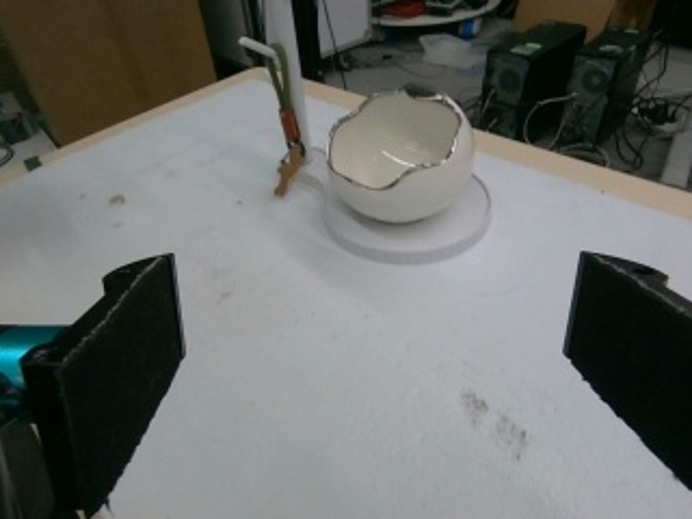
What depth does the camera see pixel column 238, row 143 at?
24.7 inches
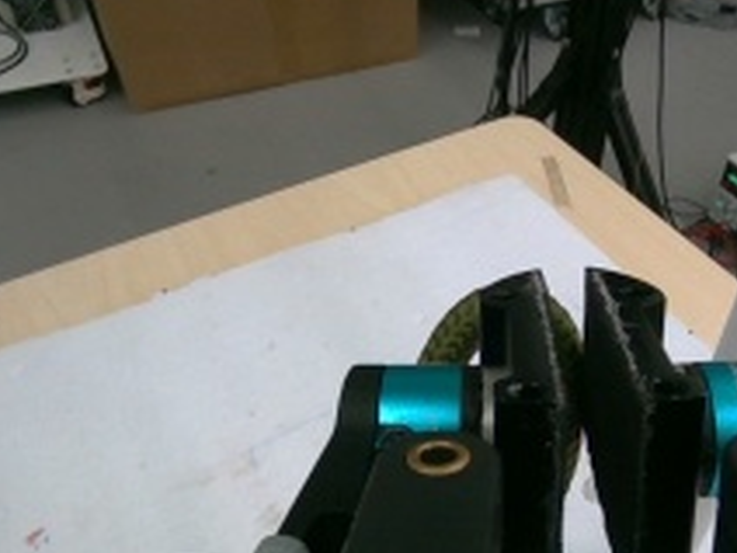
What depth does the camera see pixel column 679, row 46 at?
81.7 inches
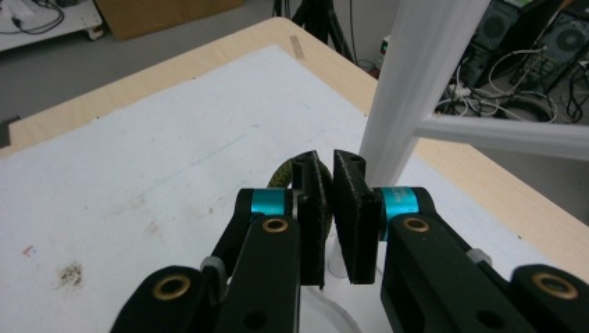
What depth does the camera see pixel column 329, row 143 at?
13.4 inches
